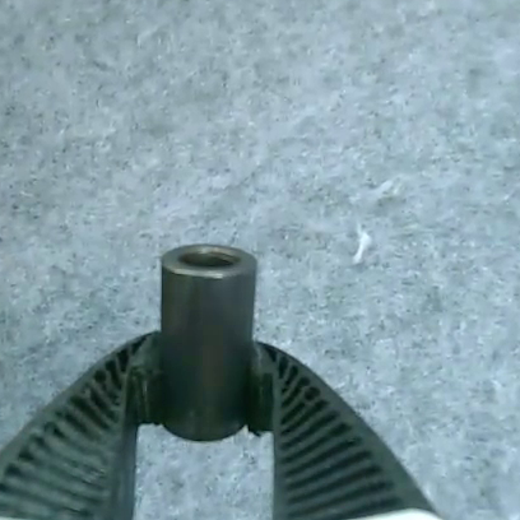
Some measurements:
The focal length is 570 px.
- the black sleeve grasp width: 1.8 cm
- length estimate for the black sleeve: 3.9 cm
